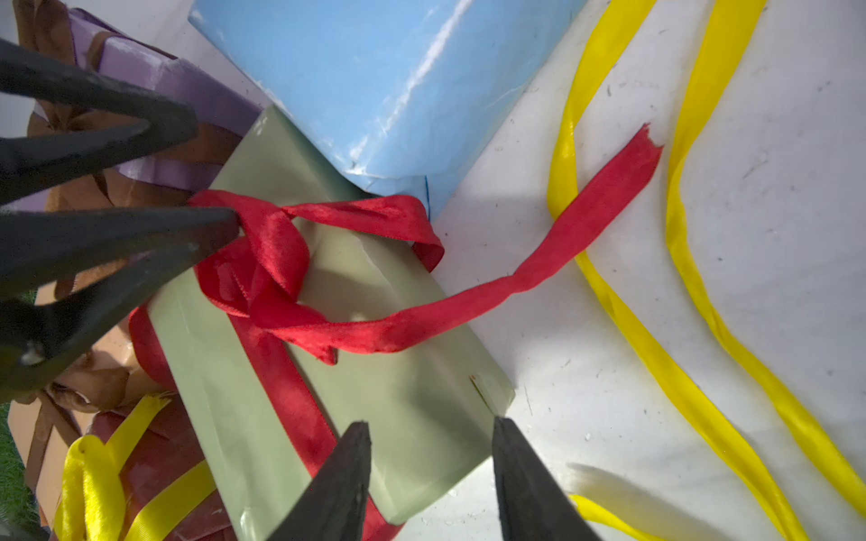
If the red ribbon at [251, 277] should be pushed toward the yellow ribbon at [91, 511], do the fingers go on its left or right side in the camera image?
A) left
B) right

B)

In a vertically flipped version of this photo, is the red ribbon at [251, 277] on the right or left?
A) left
B) right

A)

In photo terms, if a rope tied to the yellow ribbon at [91, 511] is pulled leftwards, does the yellow ribbon at [91, 511] move away from the centre or toward the centre?
A) toward the centre
B) away from the centre

B)

With image rows numbered from the top starting at zero, is the row number of the red ribbon at [251, 277] smaller than that of the yellow ribbon at [91, 511]?
A) no
B) yes

B)

